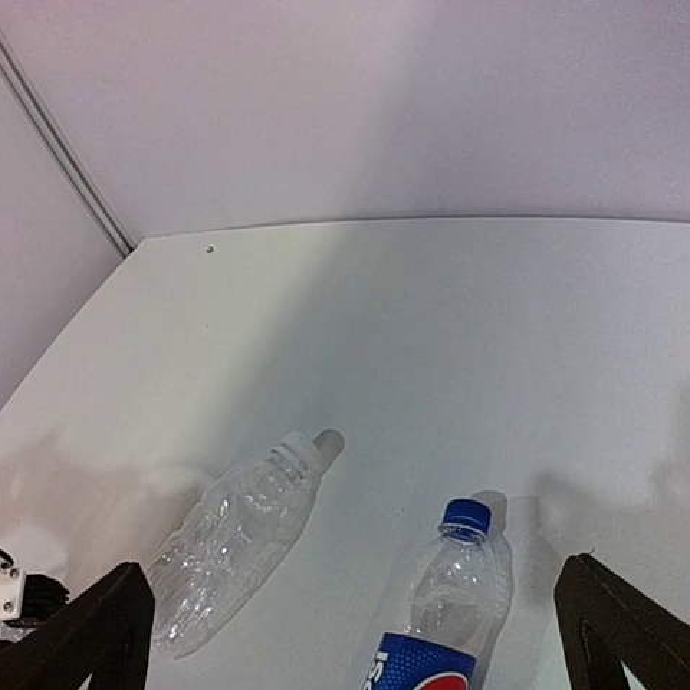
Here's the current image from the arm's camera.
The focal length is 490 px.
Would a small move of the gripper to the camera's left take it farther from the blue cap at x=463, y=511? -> Yes.
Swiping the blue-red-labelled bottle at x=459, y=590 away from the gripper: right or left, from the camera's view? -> Right.
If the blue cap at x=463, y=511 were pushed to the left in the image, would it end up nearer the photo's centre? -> Yes.
